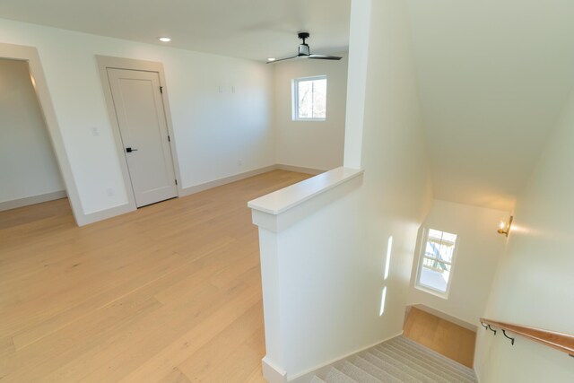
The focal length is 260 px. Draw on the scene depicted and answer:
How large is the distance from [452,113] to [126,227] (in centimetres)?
421

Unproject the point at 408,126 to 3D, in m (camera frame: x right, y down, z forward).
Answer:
(1.19, -0.63, 2.52)

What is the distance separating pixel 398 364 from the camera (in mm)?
2436

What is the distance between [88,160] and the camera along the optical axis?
344 centimetres

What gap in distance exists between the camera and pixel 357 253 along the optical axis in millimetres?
2035

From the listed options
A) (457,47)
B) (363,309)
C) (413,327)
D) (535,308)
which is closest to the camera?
(535,308)

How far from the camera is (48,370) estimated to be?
1.57 meters

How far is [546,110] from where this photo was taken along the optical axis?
228 centimetres

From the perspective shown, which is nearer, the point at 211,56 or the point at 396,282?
the point at 396,282

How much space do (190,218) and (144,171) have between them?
3.78 ft

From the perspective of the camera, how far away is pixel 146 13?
254 centimetres

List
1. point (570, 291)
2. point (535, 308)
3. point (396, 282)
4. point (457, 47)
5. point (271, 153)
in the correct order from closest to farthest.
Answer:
point (570, 291) < point (535, 308) < point (457, 47) < point (396, 282) < point (271, 153)

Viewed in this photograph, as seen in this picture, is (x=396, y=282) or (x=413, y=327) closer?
(x=396, y=282)

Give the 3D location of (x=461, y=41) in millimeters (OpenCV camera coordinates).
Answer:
(1371, -1177, 2016)

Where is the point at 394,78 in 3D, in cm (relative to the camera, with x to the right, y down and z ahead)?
(82, -87, 197)

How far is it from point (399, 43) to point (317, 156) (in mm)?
3908

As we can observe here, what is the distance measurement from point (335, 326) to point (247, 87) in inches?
191

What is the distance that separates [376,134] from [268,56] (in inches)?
149

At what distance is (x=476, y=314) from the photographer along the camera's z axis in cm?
478

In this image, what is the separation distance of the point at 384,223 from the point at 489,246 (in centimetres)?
350

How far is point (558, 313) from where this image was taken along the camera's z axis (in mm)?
1302

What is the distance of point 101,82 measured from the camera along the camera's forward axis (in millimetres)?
3426

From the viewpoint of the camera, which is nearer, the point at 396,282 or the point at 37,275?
the point at 37,275
